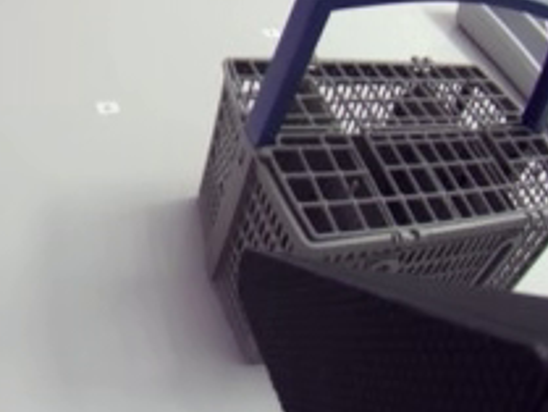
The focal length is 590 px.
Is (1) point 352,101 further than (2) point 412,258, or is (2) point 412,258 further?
(1) point 352,101

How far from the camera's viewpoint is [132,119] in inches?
18.92

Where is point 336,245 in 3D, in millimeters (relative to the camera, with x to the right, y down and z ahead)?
(30, 18, 275)

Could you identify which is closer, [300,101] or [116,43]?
[300,101]

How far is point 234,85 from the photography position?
340mm

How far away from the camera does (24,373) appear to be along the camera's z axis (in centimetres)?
30.7

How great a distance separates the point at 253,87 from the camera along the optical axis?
1.153 ft

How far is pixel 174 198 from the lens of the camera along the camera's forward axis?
0.433 metres

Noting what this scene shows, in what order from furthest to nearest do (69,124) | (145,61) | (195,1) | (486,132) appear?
(195,1) > (145,61) > (69,124) > (486,132)

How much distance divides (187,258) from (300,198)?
0.413 ft

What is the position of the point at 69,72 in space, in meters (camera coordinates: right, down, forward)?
(-0.183, -0.121, 0.504)

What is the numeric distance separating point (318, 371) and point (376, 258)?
20.9cm

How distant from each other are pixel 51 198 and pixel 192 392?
174 millimetres

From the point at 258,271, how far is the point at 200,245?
298 mm

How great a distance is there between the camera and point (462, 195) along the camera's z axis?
0.325 metres

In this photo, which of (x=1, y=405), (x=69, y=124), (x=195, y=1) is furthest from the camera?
(x=195, y=1)

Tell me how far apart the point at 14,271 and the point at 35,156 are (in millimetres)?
111

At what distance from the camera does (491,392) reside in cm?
6.2

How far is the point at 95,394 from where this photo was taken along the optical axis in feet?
1.030

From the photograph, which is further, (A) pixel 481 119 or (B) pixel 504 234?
(A) pixel 481 119

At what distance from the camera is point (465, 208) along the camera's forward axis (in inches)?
12.74

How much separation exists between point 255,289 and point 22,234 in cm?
30.1

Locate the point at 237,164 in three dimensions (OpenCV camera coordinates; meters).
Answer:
(-0.020, -0.023, 0.330)
